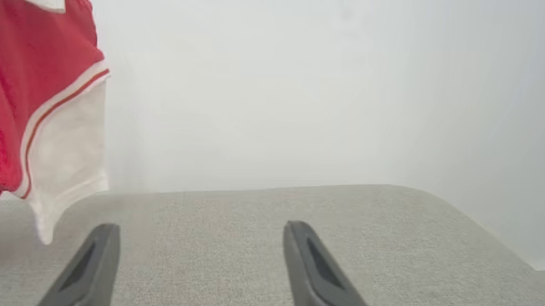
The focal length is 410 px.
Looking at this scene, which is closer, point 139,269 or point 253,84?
point 139,269

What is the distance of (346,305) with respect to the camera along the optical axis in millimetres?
80

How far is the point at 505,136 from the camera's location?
746mm

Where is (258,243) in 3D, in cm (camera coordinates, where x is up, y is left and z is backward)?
(-8.8, 1.3, -39.6)

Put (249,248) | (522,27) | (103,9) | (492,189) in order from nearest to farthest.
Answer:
1. (249,248)
2. (103,9)
3. (522,27)
4. (492,189)

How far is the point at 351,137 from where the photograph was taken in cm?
69.8

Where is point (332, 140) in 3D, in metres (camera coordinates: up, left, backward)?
(0.019, -0.096, -0.694)

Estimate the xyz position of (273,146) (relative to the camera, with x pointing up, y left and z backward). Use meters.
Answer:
(0.011, -0.001, -0.680)

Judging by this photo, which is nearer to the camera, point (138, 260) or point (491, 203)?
point (138, 260)

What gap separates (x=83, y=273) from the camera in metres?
0.08

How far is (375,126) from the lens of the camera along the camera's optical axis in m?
0.70

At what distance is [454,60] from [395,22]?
0.12 meters

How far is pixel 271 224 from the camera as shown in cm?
43.7

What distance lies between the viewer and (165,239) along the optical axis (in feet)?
1.28

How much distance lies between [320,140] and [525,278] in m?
0.36

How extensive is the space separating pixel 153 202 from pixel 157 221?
55mm

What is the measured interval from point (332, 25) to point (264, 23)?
0.325ft

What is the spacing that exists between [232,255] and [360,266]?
0.12 m

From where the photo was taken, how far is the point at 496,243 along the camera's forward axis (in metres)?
0.46

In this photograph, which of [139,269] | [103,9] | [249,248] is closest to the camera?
[139,269]

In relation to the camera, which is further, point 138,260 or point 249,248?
point 249,248

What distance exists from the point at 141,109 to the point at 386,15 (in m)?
0.38

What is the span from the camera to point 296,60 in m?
0.64
